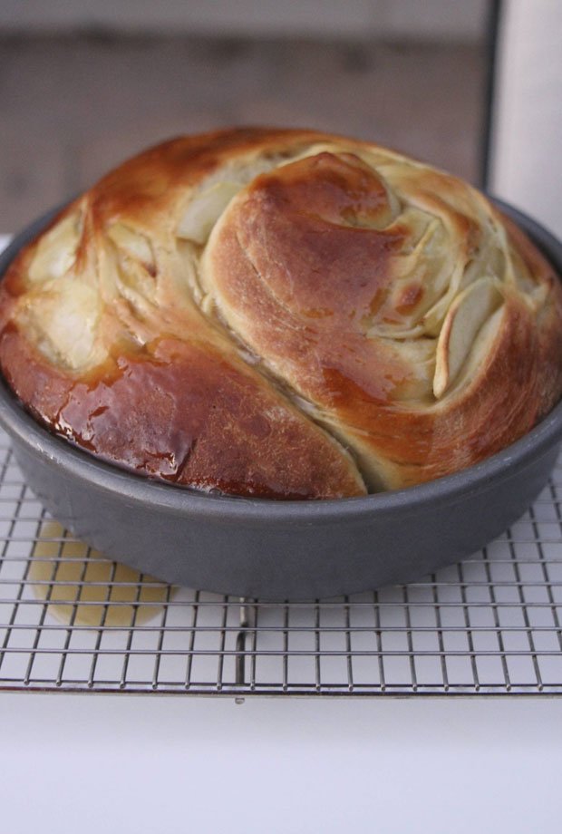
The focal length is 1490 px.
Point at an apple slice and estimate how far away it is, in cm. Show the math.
Location: (462, 330)
Opposite edges: (433, 392), (488, 277)
Span in the image = √((488 - 433)² + (392 - 277)²) = 127 px
Actual span ≈ 4.9 cm
Distance from the camera = focal length × actual span / span in the image = 1490 × 4.9 / 127 = 57.5 cm
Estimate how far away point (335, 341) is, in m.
0.553
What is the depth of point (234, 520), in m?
0.516
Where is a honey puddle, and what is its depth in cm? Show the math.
Location: (90, 590)
Opposite edges: (32, 557), (160, 612)
Span in the image = √((160 - 32)² + (612 - 557)²) = 139 px
Actual span ≈ 5.4 cm
Distance from the camera = focal length × actual span / span in the image = 1490 × 5.4 / 139 = 57.9 cm
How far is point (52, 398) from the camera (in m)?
0.560
